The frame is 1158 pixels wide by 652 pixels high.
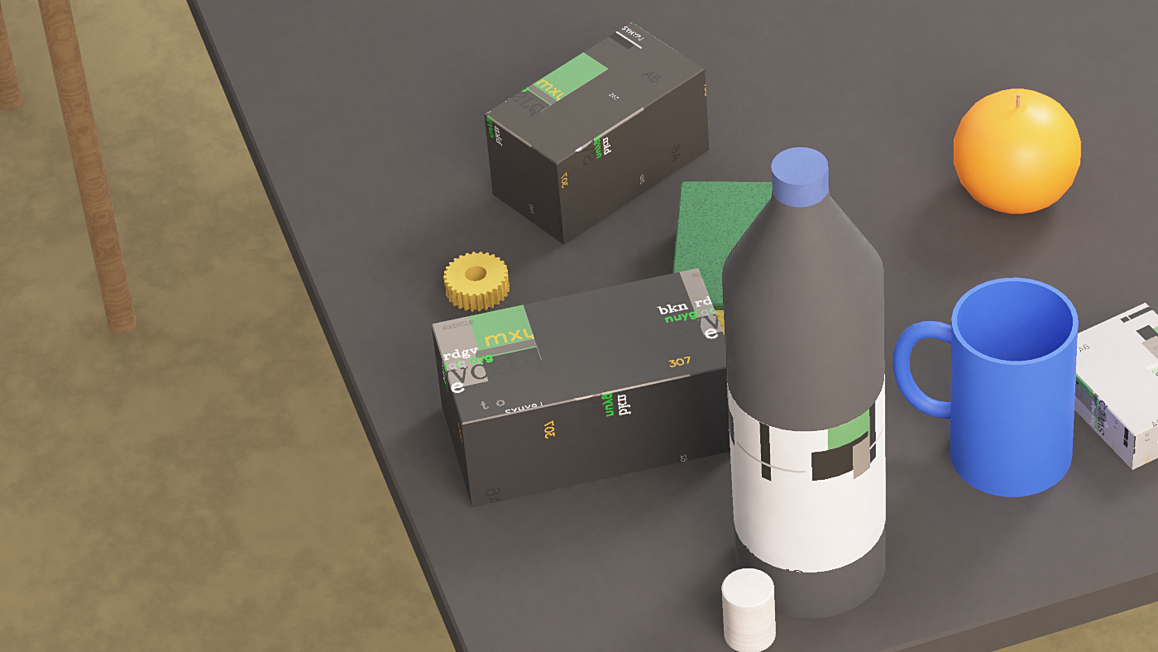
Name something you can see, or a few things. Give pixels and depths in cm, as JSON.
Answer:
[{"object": "box", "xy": [597, 132], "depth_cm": 227.9}, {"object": "mug", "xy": [1004, 385], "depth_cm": 206.1}]

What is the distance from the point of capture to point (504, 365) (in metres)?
2.129

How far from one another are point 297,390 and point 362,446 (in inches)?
4.08

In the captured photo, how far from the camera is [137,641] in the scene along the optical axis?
3202mm

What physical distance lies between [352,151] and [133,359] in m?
1.123

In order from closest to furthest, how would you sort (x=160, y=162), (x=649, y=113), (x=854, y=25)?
(x=649, y=113), (x=854, y=25), (x=160, y=162)

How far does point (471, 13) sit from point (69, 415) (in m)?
1.061

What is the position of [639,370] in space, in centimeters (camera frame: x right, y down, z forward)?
(3.6, 2.6, 211.9)

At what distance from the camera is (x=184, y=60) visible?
3793mm

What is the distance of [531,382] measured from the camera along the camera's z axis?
2.117 m

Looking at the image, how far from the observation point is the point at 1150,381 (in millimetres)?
2144

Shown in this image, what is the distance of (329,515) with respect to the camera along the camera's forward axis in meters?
3.299

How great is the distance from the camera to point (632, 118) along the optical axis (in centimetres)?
229.1

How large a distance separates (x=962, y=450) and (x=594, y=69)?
1.261 feet

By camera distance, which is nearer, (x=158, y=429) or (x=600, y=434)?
(x=600, y=434)

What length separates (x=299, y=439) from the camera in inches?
132.80

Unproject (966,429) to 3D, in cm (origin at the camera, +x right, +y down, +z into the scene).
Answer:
(22.9, 6.1, 210.5)

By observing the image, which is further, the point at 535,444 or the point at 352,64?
the point at 352,64
